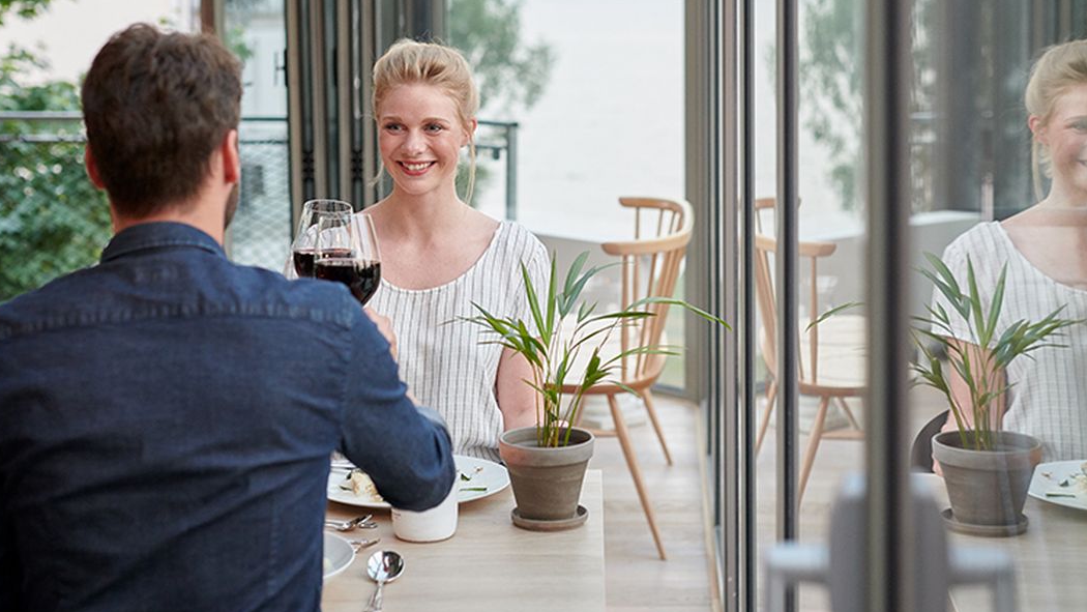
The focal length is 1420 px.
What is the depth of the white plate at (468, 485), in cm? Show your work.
Opposite edges: (327, 486), (509, 479)
Real size parallel to the image plane: about 24.2 cm
Size in the image = sqrt((509 - 327)^2 + (486 - 479)^2) = 182 px
Depth = focal length * real size / size in the image = 1420 * 24.2 / 182 = 188.8 cm
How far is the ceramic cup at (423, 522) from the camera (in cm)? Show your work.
Opposite edges: (393, 534), (458, 502)
Real size parallel to the image plane: about 8.5 cm
Size in the image = sqrt((458 - 393)^2 + (534 - 502)^2) = 72 px
Depth = focal length * real size / size in the image = 1420 * 8.5 / 72 = 167.6 cm
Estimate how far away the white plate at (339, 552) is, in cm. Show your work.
Opposite edges: (328, 531), (326, 580)
Real size parallel to the image plane: about 5.6 cm
Size in the image = sqrt((328 - 326)^2 + (580 - 531)^2) = 49 px
Depth = focal length * real size / size in the image = 1420 * 5.6 / 49 = 162.3 cm
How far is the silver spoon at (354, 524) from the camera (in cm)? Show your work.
Opposite edges: (325, 527), (375, 520)
Real size parallel to the image plane: about 6.2 cm
Size in the image = sqrt((375 - 325)^2 + (527 - 520)^2) = 50 px
Depth = focal length * real size / size in the image = 1420 * 6.2 / 50 = 176.1 cm
